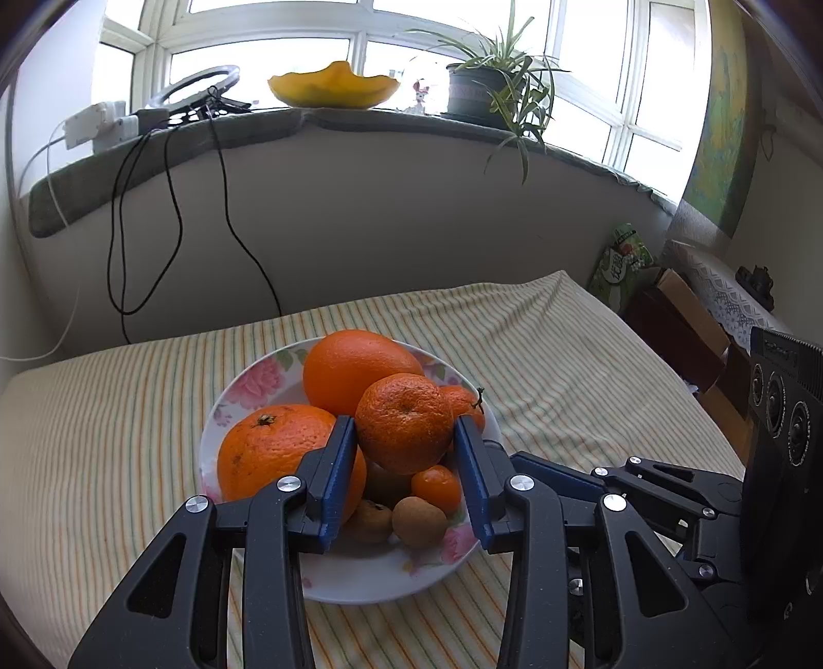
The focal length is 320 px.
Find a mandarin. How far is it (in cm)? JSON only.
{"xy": [405, 430], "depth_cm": 10.4}
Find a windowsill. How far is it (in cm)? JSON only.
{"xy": [360, 121], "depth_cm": 31.8}
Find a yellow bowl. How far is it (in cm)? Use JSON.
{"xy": [335, 88], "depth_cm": 27.9}
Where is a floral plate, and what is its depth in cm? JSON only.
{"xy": [360, 582], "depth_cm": 11.3}
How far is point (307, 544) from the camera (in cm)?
6.4
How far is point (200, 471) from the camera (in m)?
0.133
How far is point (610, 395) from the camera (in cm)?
25.7
